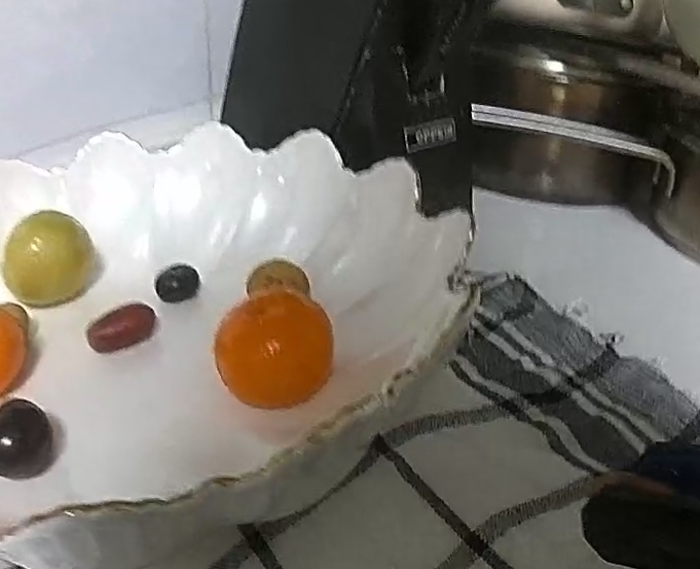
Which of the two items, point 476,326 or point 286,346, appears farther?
point 476,326

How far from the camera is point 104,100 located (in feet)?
1.30

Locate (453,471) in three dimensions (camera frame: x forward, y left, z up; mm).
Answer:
(217, -37, -66)

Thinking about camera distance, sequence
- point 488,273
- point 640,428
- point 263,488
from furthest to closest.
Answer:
point 488,273, point 640,428, point 263,488

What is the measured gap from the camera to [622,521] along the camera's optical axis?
0.411 ft

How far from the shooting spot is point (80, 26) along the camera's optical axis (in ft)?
1.18

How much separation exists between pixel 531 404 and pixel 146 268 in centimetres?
20.7

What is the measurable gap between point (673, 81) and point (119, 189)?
32.8 centimetres

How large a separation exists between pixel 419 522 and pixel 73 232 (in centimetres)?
21.6

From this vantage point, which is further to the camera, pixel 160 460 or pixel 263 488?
pixel 160 460

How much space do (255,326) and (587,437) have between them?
0.14m

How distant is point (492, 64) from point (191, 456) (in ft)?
1.10

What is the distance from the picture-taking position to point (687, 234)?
0.40m

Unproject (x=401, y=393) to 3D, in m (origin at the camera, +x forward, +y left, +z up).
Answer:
(0.164, -0.013, -0.028)

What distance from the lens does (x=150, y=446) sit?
217mm

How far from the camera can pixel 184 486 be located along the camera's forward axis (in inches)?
7.85

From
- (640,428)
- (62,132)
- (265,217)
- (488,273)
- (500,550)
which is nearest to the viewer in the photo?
(500,550)

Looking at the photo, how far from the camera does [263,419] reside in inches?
8.91

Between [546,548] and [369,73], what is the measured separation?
0.771 ft

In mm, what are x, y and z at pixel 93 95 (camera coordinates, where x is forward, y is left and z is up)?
(387, 168, 134)

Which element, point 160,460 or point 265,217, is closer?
point 160,460

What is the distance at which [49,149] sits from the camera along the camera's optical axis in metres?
0.38

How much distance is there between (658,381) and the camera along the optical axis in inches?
10.41
